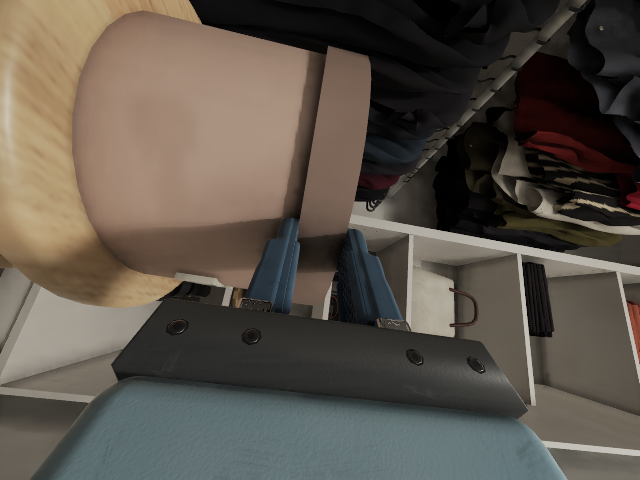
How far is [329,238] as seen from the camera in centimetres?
14.5

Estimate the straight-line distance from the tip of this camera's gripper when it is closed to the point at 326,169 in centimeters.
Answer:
4.7

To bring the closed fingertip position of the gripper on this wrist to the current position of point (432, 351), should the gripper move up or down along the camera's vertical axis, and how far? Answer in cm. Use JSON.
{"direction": "down", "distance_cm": 3.0}

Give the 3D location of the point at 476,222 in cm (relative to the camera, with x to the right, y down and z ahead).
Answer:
(63.9, -7.1, 94.4)

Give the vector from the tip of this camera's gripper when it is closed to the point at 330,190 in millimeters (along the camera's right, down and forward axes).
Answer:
(7, -30, -18)

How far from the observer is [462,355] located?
0.065 metres

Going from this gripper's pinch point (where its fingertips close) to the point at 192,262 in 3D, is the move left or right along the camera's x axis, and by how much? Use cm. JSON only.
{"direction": "left", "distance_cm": 9.3}

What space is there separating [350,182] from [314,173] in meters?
0.022

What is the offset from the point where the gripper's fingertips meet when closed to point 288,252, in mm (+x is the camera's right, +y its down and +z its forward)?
(-15, 5, -43)

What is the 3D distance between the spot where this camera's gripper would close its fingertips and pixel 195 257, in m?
0.090

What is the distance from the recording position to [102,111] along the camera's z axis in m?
0.127

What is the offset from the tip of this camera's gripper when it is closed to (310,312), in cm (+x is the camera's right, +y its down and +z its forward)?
(-4.4, 33.6, 92.1)

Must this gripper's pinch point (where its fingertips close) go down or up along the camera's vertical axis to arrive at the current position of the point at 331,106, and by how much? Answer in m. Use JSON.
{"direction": "up", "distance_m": 0.079}

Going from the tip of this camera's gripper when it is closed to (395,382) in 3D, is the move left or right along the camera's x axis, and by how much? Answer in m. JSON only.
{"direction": "right", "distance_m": 0.018}

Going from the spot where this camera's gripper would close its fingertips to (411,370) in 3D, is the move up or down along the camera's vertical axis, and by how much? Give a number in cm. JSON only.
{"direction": "down", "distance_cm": 3.2}

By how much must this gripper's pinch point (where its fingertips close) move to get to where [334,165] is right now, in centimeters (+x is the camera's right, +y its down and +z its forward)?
(0.9, -4.4, -2.0)

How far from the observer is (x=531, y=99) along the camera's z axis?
2.103 ft

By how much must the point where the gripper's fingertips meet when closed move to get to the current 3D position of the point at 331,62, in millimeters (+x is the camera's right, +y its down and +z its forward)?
(8, -115, -6)

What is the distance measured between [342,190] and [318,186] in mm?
14

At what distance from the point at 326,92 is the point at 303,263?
105 mm
